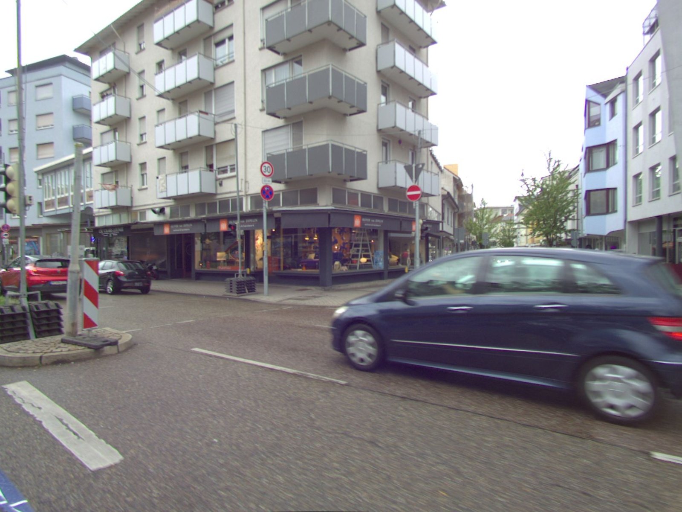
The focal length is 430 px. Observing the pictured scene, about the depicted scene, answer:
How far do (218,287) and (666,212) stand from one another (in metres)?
23.2

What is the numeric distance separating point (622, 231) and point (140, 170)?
108ft

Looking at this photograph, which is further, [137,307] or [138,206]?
[138,206]

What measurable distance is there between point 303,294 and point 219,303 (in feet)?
11.2

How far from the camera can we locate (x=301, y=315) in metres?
11.3

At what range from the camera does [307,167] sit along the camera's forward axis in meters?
16.8

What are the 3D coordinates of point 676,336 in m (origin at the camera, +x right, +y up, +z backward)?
(2.74, -0.64, -3.63)

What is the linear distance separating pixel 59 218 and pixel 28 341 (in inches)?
1434

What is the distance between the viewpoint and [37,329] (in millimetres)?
6988

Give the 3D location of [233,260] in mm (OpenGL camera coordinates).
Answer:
(-6230, -261, -24233)

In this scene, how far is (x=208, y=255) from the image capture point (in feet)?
86.4

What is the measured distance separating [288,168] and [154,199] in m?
12.1

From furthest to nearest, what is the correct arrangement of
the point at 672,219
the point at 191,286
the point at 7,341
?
the point at 672,219
the point at 191,286
the point at 7,341

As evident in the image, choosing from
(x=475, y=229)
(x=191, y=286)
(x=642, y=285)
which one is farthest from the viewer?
(x=475, y=229)

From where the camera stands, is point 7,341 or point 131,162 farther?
point 131,162

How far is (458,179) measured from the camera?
45855mm

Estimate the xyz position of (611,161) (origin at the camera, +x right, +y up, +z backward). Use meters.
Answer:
(20.21, 6.85, -32.81)

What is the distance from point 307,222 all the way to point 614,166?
25.9 m

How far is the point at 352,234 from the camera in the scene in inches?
926

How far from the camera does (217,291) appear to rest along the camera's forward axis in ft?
60.1

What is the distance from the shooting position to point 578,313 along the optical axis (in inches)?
160

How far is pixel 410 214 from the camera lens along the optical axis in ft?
79.4
